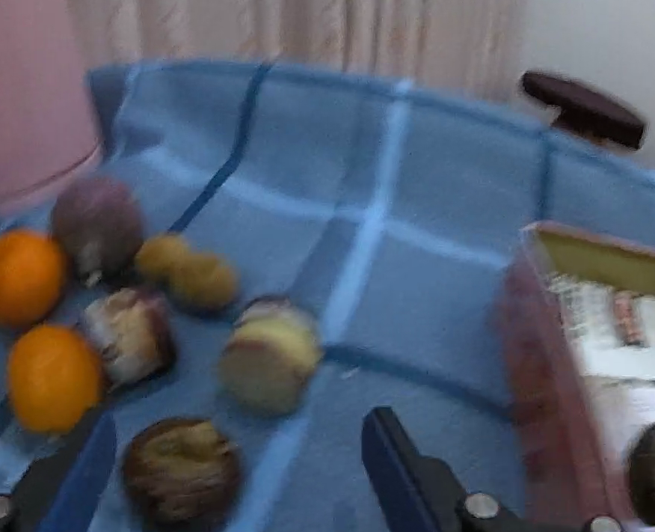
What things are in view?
Orange, purple and brownish fruits, checked cloth, open box, gripper, curtain
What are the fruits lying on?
Cloth
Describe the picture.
A gripper is over a blue checked cloth with whole and opened fruits on the left and an open pinkish box on the right.
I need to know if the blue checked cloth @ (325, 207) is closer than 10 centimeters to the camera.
no
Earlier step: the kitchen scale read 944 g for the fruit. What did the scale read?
944 g
